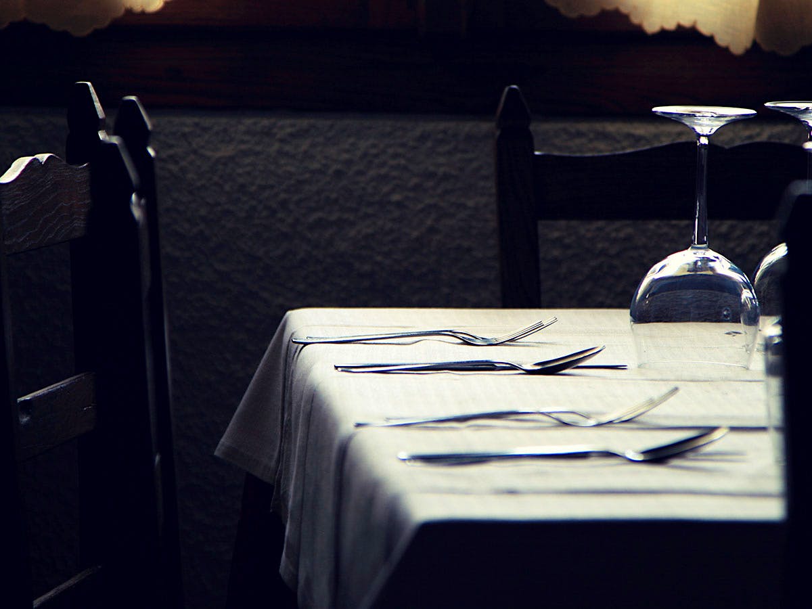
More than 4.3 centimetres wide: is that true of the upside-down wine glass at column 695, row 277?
Yes
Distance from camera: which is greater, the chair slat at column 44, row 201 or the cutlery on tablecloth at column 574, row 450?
The chair slat
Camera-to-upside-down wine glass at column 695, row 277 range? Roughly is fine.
Roughly 124 centimetres
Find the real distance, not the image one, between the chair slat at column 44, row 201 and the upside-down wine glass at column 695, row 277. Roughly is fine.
Roughly 48 centimetres
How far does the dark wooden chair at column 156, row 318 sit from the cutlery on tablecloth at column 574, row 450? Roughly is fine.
Roughly 56 centimetres
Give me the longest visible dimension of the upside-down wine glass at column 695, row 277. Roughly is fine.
Roughly 19 centimetres
